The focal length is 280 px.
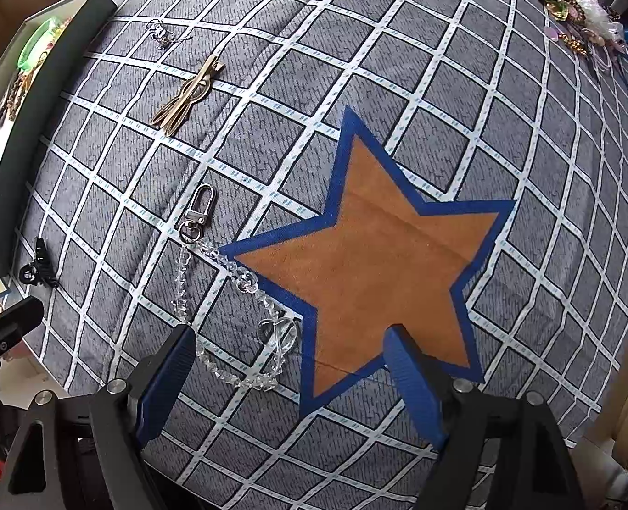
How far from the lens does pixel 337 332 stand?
0.13 meters

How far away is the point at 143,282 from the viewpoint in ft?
0.45

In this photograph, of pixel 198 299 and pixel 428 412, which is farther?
pixel 198 299

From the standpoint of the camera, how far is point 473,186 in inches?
5.12

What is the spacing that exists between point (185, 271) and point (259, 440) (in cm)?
10.8

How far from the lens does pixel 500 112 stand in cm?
12.7

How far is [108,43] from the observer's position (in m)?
0.14

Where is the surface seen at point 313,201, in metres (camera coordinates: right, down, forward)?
(0.000, -0.025, 0.133)

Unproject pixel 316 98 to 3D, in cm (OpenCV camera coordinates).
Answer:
(0.3, -8.2, 13.3)

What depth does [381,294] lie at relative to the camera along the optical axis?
0.13 m

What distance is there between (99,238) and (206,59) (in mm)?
131

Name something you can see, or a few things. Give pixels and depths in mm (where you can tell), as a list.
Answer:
- silver lobster clasp [200, 212]: 137 mm
- orange star [370, 272]: 133 mm
- clear bead chain [232, 308]

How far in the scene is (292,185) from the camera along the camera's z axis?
13.4 cm

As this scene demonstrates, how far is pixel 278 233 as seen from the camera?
0.14 m

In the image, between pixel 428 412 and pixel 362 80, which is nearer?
pixel 428 412

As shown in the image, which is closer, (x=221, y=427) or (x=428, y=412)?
(x=428, y=412)

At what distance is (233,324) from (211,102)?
12.3cm

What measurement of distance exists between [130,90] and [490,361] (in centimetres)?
28.3
